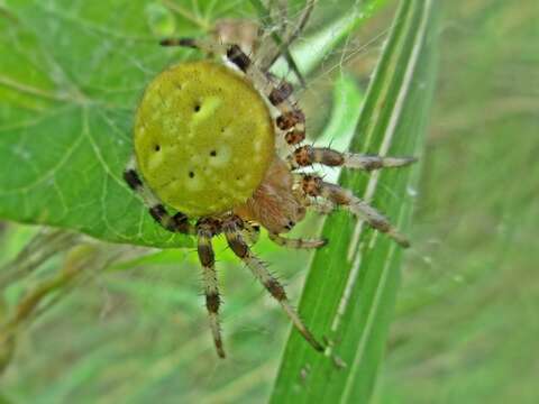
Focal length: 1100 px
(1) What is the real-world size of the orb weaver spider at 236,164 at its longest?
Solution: About 2.9 centimeters
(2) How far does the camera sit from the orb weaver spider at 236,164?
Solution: About 9.0 centimeters
